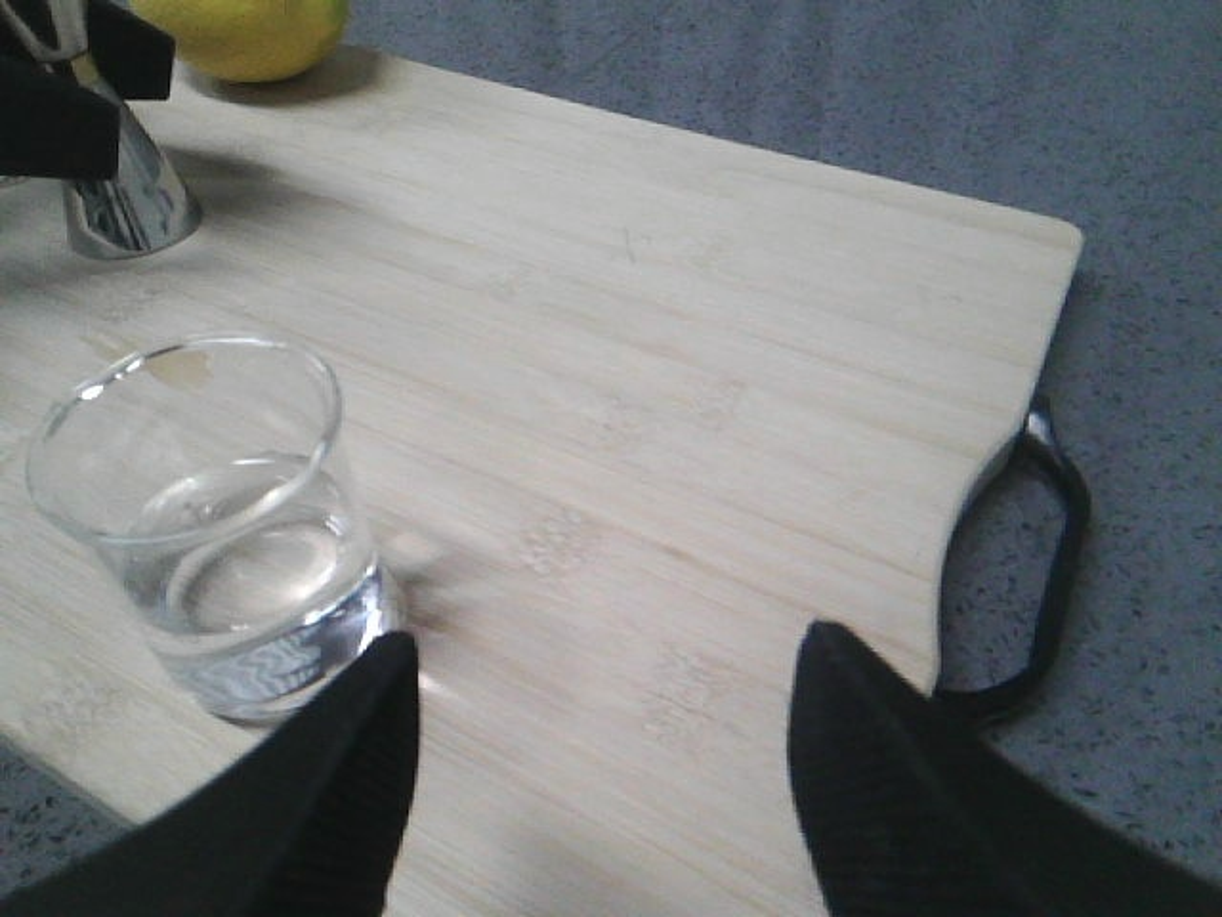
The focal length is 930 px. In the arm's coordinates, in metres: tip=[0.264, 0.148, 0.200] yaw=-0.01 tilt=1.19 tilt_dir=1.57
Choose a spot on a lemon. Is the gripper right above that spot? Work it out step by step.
Lemon: at (235, 39)
Going straight down, the gripper lands at: (638, 895)
Error right in the picture ≈ -0.130 m
Error up in the picture ≈ 0.286 m
Picture right, in the arm's axes = (cos(yaw), sin(yaw)) = (cos(-0.01), sin(-0.01)) = (1.000, -0.010)
Picture up, in the arm's axes = (-sin(yaw), cos(yaw)) = (0.010, 1.000)
Move = error right × picture right + error up × picture up = -0.130 × (1.000, -0.010) + 0.286 × (0.010, 1.000) = (-0.127, 0.287) m
New position = tip + move = (0.264, 0.148) + (-0.127, 0.287) = (0.137, 0.435) m
Length of the move = √((-0.127)² + 0.287²) = 0.314 m
Lined up (within 0.02 m)? 0.314 ≥ 0.02, so no
